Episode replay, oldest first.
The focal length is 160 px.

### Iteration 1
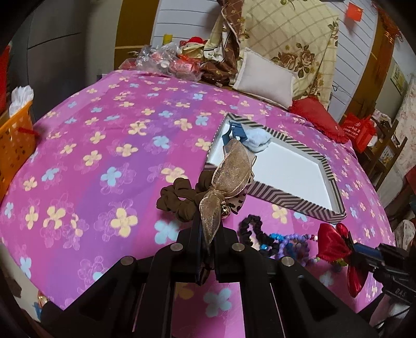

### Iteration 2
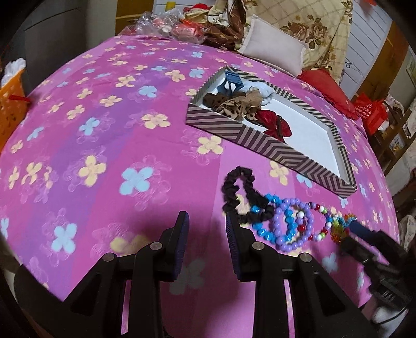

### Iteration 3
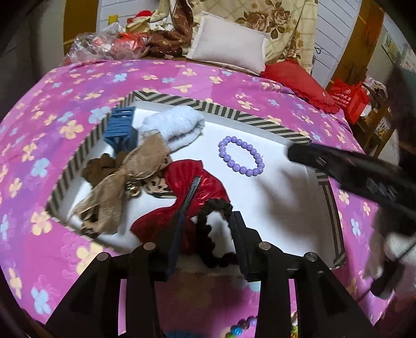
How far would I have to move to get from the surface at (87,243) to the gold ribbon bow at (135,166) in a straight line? 9.8 cm.
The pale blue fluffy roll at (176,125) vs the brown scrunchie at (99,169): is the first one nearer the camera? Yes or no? No.
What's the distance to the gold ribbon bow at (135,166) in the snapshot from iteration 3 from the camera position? 13.2 cm.
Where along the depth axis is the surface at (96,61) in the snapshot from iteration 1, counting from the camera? 92.2 cm.
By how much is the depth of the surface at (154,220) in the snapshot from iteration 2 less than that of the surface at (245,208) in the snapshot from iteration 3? 3.2 cm.
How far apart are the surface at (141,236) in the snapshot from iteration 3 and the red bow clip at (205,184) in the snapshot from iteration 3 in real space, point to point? 8.2 cm.
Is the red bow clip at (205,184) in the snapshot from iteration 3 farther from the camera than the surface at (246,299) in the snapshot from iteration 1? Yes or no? Yes.
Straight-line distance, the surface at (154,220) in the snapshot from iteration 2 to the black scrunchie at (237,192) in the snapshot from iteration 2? 9.8 cm.
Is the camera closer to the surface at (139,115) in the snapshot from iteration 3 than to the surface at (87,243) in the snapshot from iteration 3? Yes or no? No.
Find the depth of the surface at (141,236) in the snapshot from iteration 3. 12.5 cm.
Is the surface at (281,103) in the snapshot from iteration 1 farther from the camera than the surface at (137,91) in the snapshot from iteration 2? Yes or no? Yes.
